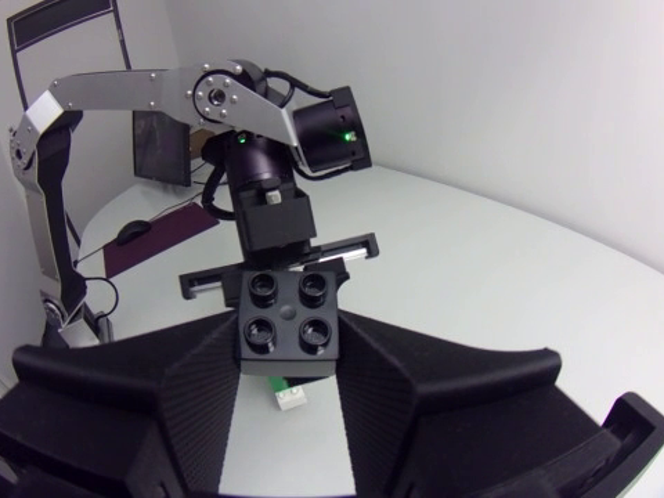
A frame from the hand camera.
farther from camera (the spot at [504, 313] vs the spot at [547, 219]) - the spot at [547, 219]
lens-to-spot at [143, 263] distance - 69.4 centimeters
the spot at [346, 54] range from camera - 84.2 centimeters
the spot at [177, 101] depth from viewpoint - 23.3 centimeters
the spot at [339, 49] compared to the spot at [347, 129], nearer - the spot at [347, 129]
